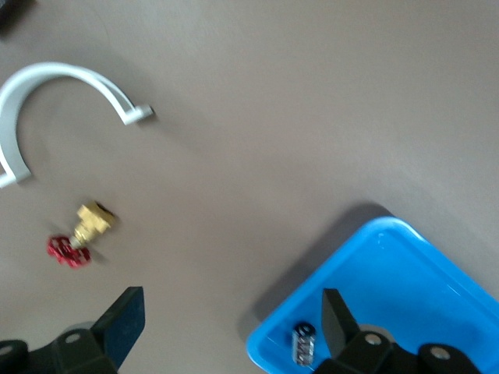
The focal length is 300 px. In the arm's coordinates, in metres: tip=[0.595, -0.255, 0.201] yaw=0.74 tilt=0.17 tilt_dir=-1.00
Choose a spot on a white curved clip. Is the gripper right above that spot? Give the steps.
White curved clip: pixel (58, 70)
Where the gripper would land: (247, 199)
Gap right in the image ≈ -0.190 m
Gap up in the image ≈ 0.148 m
Image right, in the arm's axes = (cos(yaw), sin(yaw)) = (cos(0.74), sin(0.74)) = (0.738, 0.674)
Image up, in the arm's axes = (-sin(yaw), cos(yaw)) = (-0.674, 0.738)
Move = gap right · image right + gap up · image up = -0.190 · (0.738, 0.674) + 0.148 · (-0.674, 0.738) = (-0.240, -0.019) m
New position = tip + move = (0.595, -0.255) + (-0.240, -0.019) = (0.355, -0.274) m
Length of the move = √((-0.240)² + (-0.019)²) = 0.241 m
Lined up (within 0.02 m)? 0.241 ≥ 0.02, so no
